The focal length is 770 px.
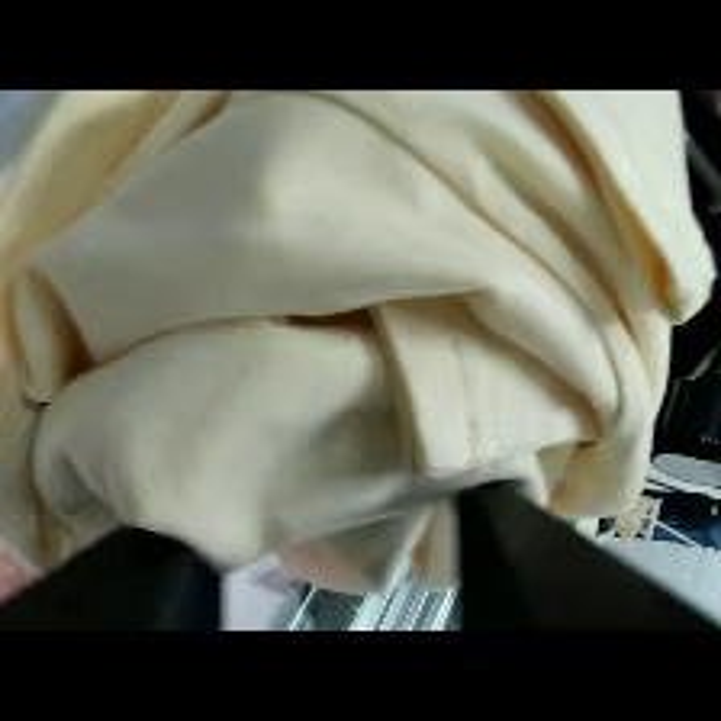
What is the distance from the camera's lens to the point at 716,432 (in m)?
0.580

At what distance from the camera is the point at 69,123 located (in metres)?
0.168

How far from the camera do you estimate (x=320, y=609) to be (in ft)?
1.266

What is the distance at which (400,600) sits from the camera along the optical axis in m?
0.463

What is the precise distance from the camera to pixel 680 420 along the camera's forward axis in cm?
59.1

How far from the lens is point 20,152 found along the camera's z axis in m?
0.164

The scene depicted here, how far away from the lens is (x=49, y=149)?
16.8 centimetres
